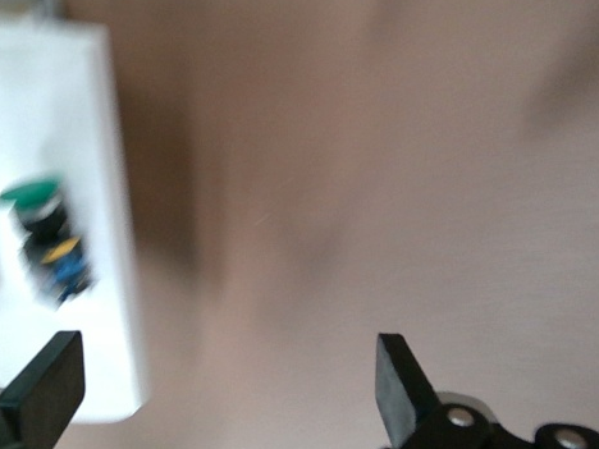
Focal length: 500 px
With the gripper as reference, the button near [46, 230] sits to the left.
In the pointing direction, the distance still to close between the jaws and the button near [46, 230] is 7.1 in.
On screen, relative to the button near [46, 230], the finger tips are lower.
